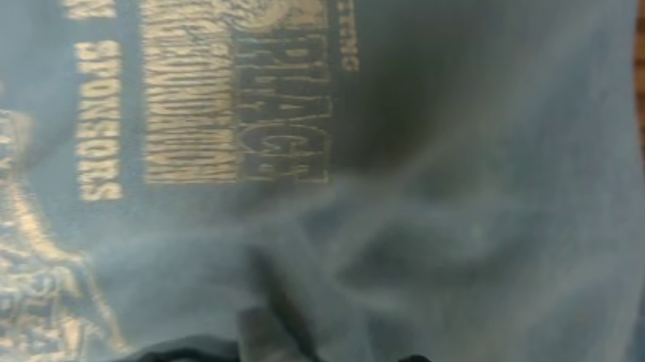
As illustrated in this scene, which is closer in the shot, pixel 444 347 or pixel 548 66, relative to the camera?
pixel 548 66

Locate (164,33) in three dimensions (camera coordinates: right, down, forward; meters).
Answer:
(-0.043, -0.040, 0.136)

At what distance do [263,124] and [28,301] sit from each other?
0.10 m

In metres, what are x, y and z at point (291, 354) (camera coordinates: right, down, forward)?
(-0.010, 0.053, 0.153)

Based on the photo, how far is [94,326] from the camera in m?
0.16

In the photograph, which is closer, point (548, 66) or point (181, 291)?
point (548, 66)

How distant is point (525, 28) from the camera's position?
0.13 meters

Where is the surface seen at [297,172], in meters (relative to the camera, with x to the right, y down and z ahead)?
(-0.007, -0.002, 0.145)

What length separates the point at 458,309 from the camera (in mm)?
154

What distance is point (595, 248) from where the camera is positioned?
0.15 metres

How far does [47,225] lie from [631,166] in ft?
0.55

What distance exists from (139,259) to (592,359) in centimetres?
14.0

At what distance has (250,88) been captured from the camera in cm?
13.9

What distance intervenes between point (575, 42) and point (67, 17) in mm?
134

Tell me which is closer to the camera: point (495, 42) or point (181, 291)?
point (495, 42)

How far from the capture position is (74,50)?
0.449 ft

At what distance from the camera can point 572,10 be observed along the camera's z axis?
0.13 m

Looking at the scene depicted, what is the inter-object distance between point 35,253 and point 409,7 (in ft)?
0.44

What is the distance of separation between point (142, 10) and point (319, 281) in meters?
0.09

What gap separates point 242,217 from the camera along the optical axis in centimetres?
15.0

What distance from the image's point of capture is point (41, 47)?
0.14 meters
